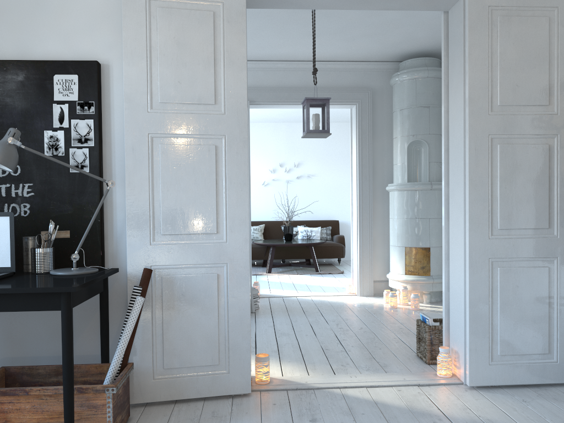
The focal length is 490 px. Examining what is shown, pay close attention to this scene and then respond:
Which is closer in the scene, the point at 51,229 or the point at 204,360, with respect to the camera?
the point at 51,229

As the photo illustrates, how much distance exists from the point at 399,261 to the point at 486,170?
9.18 ft

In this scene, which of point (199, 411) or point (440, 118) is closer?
point (199, 411)

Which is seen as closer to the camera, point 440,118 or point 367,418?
point 367,418

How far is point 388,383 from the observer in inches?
116

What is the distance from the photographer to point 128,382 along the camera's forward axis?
250 cm

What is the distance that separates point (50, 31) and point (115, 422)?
212 cm

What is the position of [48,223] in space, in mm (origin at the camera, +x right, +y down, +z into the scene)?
(-1297, 16, 2716)

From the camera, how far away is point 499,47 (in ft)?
9.25

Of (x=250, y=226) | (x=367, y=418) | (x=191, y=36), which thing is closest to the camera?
(x=367, y=418)

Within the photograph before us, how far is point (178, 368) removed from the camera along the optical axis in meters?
2.71

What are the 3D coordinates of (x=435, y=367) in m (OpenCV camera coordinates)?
(1.03, 0.98, 3.28)

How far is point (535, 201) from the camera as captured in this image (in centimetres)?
285

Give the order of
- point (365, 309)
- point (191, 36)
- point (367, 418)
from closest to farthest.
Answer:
point (367, 418)
point (191, 36)
point (365, 309)

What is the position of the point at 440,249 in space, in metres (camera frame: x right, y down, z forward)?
(1.75, 0.32, 5.38)

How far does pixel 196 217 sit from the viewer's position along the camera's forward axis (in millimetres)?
2703

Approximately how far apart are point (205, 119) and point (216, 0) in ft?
2.18

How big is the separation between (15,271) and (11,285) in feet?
1.14

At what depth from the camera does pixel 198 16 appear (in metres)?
2.68

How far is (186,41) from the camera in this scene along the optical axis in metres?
2.67

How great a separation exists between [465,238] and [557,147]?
74 cm

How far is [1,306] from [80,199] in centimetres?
82

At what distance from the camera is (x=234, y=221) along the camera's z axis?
275cm
